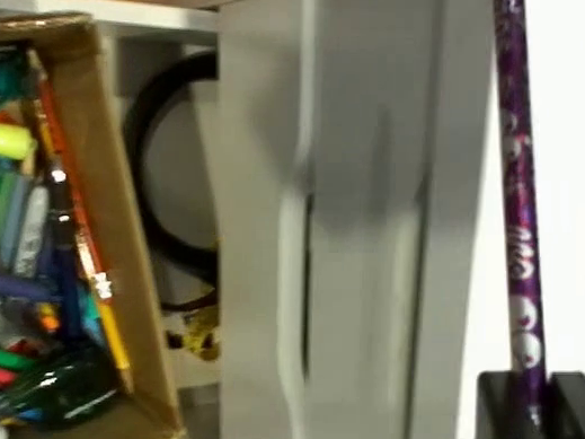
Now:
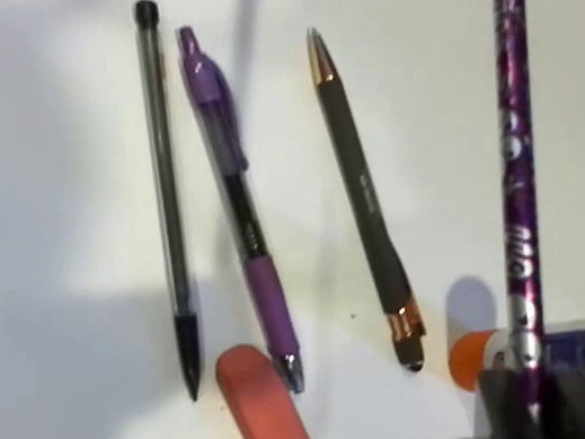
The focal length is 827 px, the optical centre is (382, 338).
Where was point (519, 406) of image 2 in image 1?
on the gripper
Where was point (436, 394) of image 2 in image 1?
out of view
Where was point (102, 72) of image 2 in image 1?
out of view
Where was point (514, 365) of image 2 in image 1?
moved
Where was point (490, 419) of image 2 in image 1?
on the gripper
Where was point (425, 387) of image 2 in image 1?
out of view
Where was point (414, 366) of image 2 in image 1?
out of view
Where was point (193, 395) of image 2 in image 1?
out of view
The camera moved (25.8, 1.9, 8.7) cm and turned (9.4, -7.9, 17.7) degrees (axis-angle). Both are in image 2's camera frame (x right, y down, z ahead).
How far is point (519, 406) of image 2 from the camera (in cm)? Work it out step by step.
Same point in image 1: it moves with the camera, so can't triangulate
Estimated depth ≈ 15.0 cm
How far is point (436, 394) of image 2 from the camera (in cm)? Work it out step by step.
Same point in image 1: out of view, so can't triangulate
Estimated depth ≈ 36.2 cm
